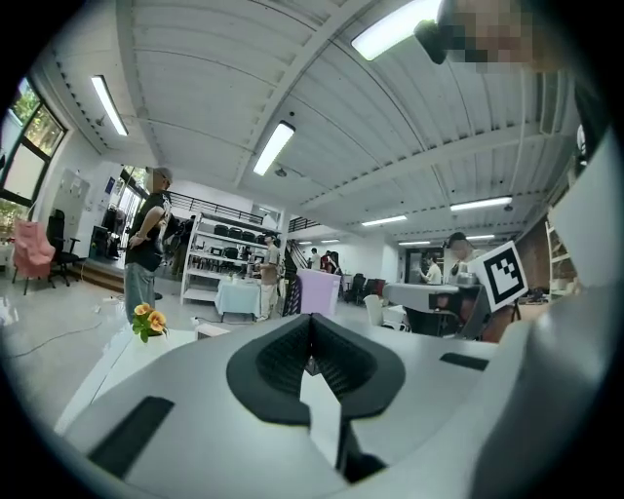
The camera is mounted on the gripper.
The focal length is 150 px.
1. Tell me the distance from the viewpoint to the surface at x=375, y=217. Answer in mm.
around 4237 millimetres
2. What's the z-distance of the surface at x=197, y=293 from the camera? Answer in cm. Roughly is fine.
around 252 centimetres
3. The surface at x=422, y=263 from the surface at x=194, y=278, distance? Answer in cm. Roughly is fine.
around 748 centimetres
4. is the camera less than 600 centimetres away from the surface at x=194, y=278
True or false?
true
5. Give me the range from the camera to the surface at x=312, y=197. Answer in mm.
around 3687 millimetres
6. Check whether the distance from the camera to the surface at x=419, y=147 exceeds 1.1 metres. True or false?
true
